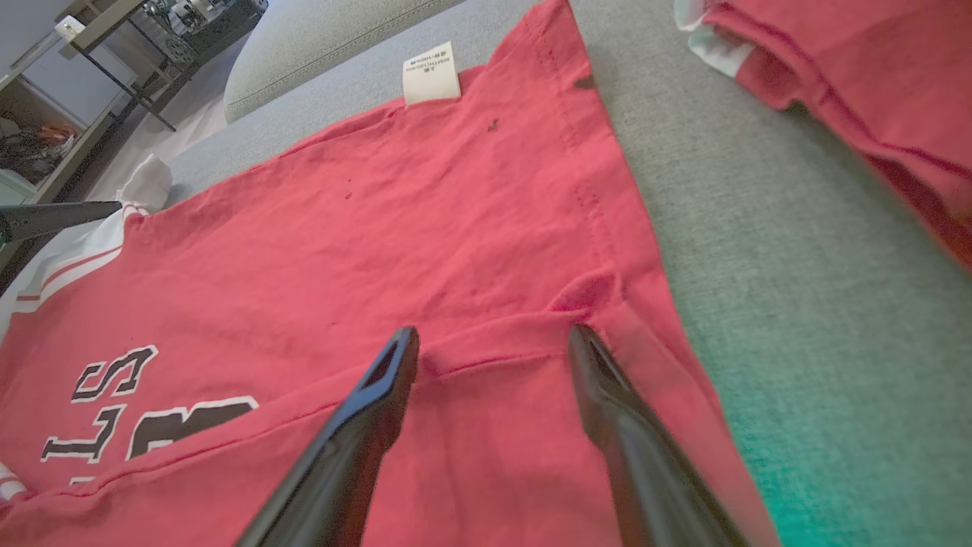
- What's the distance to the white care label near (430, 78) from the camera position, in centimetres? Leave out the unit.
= 17.3
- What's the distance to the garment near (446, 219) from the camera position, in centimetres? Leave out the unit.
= 13.9
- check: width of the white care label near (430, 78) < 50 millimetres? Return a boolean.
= true
